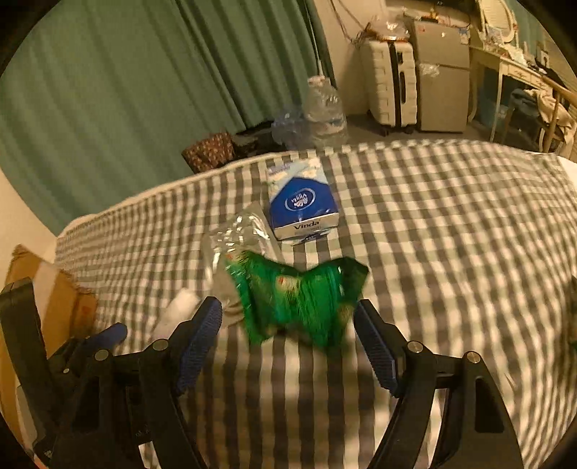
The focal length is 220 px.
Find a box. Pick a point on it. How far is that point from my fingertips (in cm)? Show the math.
Where the fingertips would meet: pixel (290, 303), depth ≈ 12.9 cm
Box: pixel (303, 206), depth ≈ 16.9 cm
Forward = object depth - fingertip depth = 16.9 - 12.9 = 4.0 cm
Right of the fingertips ≈ 1.0 cm
Down from the fingertips ≈ -6.4 cm
Total distance = √(forward² + right² + down²) = √(4.0² + 1.0² + (-6.4)²) = 7.6 cm
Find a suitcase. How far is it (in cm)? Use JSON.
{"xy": [387, 62], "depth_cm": 83.8}
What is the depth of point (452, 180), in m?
0.163
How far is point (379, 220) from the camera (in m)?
0.167
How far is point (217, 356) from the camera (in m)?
0.145
